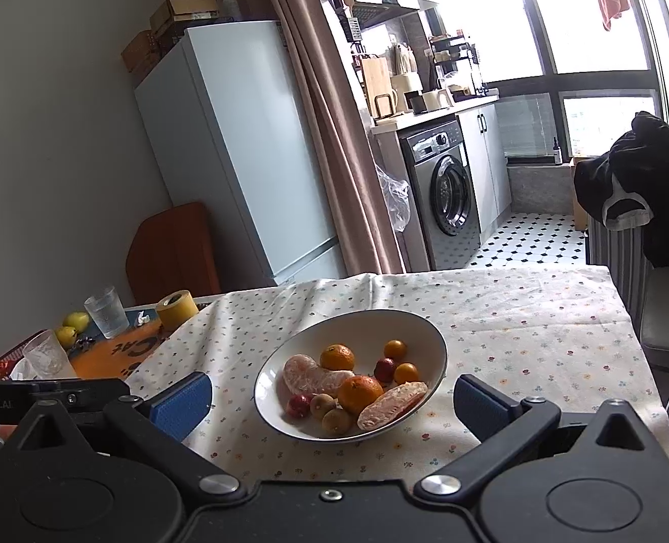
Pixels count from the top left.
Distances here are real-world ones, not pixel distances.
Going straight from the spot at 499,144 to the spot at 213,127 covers 86 in.
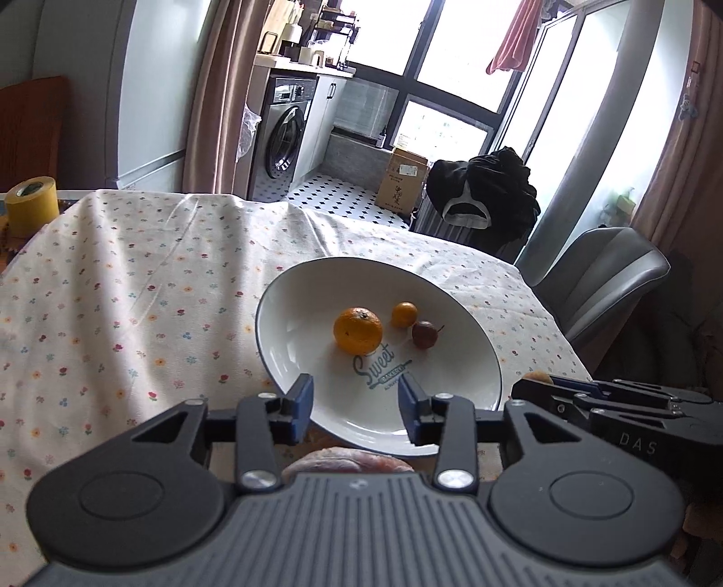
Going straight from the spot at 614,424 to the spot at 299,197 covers 91 in.
